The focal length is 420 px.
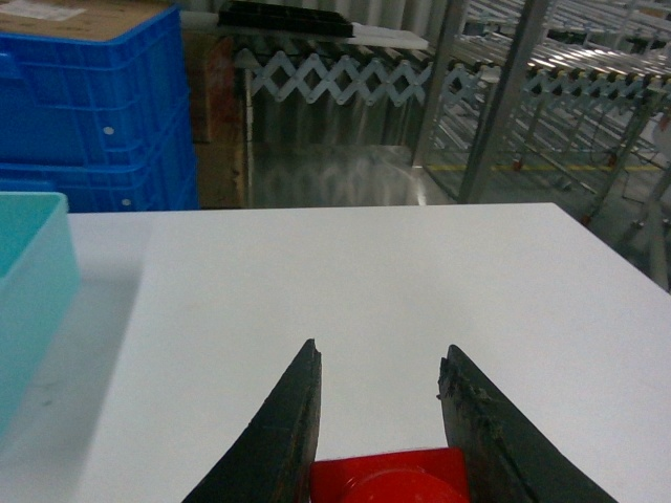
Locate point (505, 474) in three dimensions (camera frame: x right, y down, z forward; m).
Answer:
(0.027, 0.035, 0.069)

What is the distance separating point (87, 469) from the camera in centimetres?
30.8

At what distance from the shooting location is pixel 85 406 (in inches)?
13.64

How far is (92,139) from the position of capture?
556 millimetres

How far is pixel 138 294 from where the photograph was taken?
1.491 ft

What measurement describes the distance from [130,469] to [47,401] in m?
0.101

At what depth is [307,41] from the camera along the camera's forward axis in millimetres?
1394

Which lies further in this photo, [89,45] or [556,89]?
[556,89]

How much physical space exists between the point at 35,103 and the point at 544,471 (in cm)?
65.3

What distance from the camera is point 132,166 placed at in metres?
0.583

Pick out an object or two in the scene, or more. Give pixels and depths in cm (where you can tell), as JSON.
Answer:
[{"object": "blue box", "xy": [31, 272], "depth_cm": 34.3}, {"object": "red block", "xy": [390, 481], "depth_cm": 7.1}, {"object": "white desk", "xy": [346, 272]}]

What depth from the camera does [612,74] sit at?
170.8 cm

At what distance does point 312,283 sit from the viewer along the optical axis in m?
0.507

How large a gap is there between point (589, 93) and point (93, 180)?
6.139 ft

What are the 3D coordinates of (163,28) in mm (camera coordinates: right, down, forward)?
(-288, -376, 670)

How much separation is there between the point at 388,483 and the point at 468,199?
3.541 ft

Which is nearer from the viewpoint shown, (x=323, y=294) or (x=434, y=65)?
(x=323, y=294)

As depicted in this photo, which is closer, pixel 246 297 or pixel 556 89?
pixel 246 297
